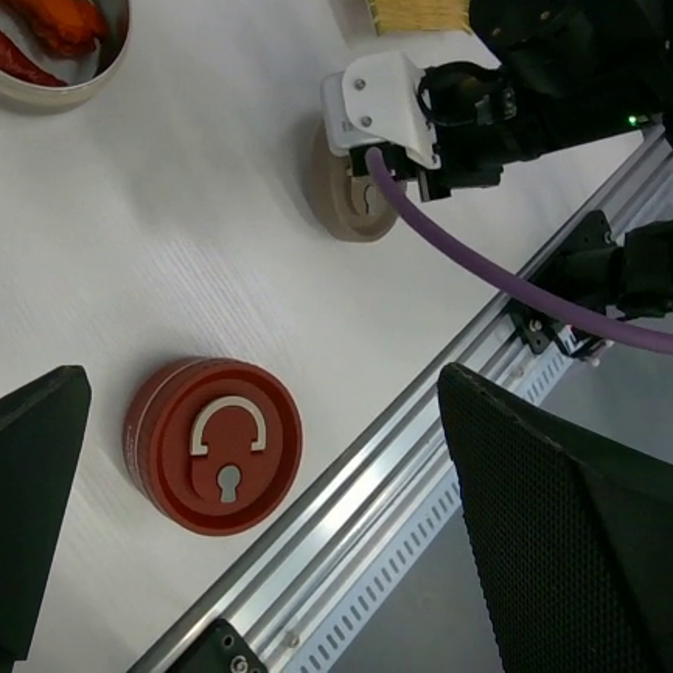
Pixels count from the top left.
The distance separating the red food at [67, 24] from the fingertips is 31.8 centimetres.
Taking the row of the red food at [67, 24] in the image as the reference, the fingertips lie below it.
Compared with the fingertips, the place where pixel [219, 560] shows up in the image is lower.
